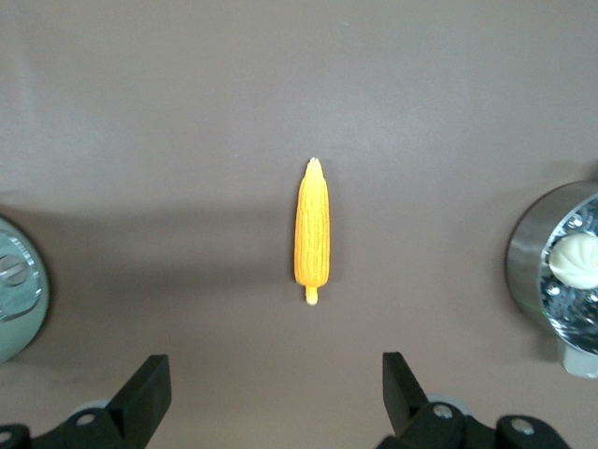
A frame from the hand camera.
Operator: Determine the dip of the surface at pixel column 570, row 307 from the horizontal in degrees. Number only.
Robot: 3
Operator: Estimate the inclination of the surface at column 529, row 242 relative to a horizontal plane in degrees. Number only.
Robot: 87
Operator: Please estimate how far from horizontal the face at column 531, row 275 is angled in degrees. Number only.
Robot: 84
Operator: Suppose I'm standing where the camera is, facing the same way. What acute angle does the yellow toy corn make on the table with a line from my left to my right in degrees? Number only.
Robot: 90
